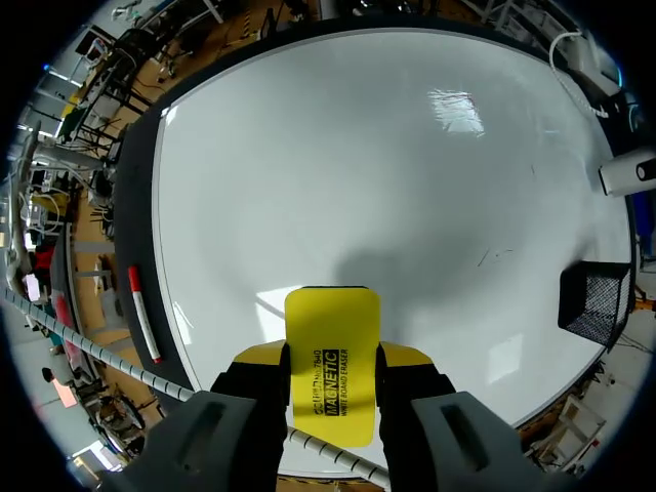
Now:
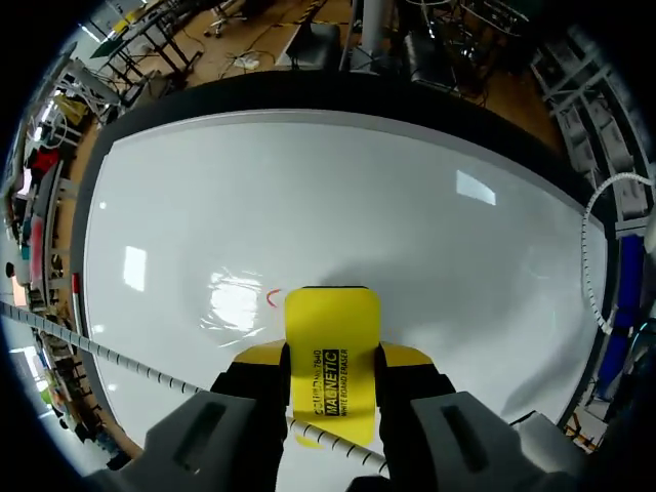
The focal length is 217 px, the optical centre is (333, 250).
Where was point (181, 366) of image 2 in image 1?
[390, 205]
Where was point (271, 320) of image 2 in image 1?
[453, 116]
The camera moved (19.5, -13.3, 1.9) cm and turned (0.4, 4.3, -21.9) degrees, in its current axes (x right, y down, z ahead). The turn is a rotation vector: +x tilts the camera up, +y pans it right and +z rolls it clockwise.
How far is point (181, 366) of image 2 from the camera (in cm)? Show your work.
Same point in image 1: (390, 205)
Lens distortion: too large to triangulate
Estimated depth ≈ 15.3 cm
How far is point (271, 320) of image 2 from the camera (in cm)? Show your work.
Same point in image 1: (453, 116)
Lens distortion: too large to triangulate
Estimated depth ≈ 15.2 cm
